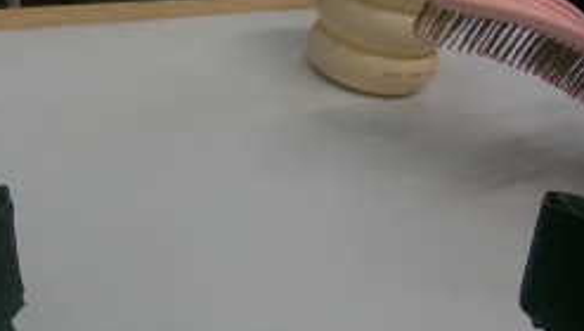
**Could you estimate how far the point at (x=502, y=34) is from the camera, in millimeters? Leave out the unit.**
281

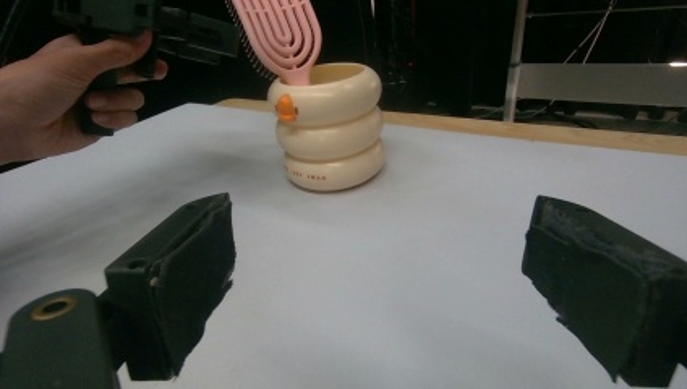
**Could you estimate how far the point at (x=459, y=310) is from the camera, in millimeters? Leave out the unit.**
203

